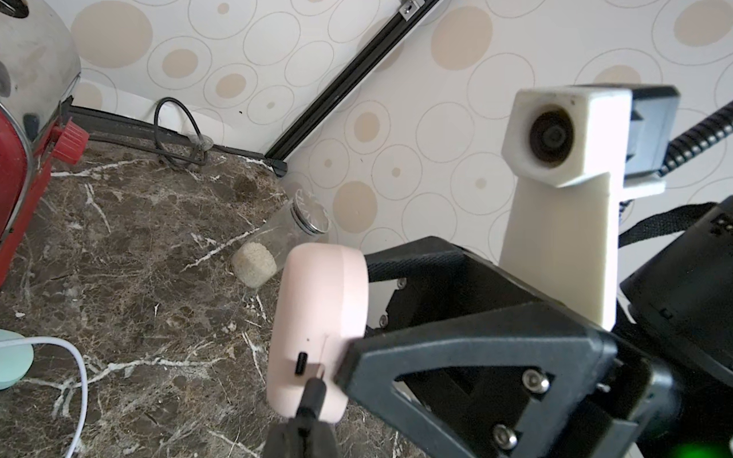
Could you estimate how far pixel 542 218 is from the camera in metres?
0.178

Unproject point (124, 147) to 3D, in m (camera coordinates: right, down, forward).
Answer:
(-0.356, -0.113, 0.510)

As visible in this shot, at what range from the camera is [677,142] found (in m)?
0.184

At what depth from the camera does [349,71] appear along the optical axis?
80.5 cm

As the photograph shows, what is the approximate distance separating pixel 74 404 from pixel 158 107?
1.513 feet

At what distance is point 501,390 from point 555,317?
3.0 cm

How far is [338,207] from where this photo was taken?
0.853 m

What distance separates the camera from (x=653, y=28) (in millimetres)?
637

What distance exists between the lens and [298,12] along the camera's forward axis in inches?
24.26

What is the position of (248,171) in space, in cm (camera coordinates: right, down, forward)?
(-24.3, -10.9, 74.7)

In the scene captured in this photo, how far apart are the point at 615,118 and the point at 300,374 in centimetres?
13.2

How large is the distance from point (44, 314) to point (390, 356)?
0.373 metres

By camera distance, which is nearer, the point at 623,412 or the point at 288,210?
the point at 623,412

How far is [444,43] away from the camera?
0.755 meters

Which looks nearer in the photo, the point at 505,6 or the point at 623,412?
the point at 623,412

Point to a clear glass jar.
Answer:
[291,227]

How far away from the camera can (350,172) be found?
838 millimetres

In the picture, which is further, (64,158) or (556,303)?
(64,158)
